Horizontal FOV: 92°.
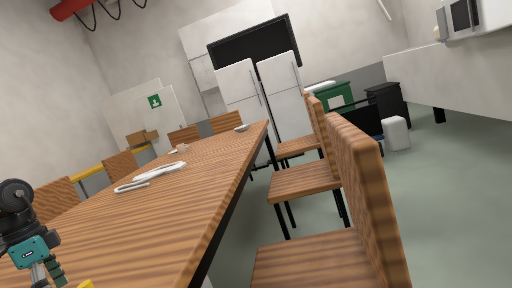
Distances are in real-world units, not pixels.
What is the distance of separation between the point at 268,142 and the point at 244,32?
5.711ft

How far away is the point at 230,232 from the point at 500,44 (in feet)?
7.747

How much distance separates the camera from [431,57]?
229.6 cm

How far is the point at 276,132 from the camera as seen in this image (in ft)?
12.823

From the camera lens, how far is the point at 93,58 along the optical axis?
208.40 inches

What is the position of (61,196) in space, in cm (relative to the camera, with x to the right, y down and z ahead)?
(-164.7, 44.5, 210.5)

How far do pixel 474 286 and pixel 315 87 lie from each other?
2.887 metres

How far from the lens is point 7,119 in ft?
11.234

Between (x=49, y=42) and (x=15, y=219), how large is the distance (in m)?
5.375

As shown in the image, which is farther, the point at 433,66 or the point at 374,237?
the point at 433,66

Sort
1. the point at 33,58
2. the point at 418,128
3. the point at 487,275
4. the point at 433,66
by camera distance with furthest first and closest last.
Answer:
the point at 33,58 → the point at 418,128 → the point at 433,66 → the point at 487,275

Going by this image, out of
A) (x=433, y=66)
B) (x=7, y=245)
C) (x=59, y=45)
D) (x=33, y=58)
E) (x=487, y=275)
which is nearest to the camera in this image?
(x=7, y=245)

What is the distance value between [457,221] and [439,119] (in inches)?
82.58

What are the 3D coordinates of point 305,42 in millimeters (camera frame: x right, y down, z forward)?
(935, -1917, 4696)

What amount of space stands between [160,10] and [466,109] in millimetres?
5170

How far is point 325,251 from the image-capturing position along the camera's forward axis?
913 millimetres

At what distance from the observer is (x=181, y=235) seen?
806 mm

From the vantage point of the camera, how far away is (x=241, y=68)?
3.667 metres

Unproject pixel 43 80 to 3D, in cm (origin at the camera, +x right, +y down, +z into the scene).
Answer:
(-348.9, -104.3, 408.3)

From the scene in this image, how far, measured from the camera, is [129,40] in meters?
5.131

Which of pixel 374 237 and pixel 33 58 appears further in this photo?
pixel 33 58

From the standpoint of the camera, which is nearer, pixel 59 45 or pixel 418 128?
pixel 418 128

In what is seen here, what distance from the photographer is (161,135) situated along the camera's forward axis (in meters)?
4.646
